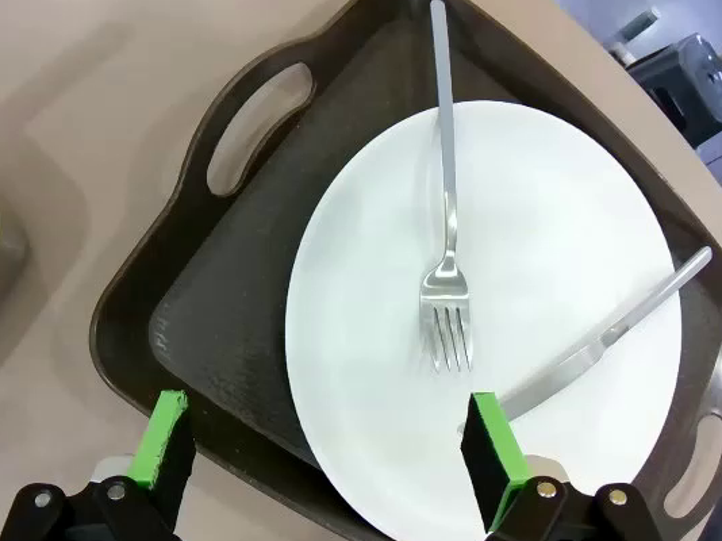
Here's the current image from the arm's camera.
depth order the knife @ [614, 332] vs pixel [130, 364] - farther: knife @ [614, 332]
distance the fork @ [448, 204] to the knife @ [614, 332] (inches): 5
depth reading for pixel [656, 7] (inches): 56
pixel [221, 253] depth value (inches): 9
the fork @ [448, 204] distance from viewpoint (inches): 10
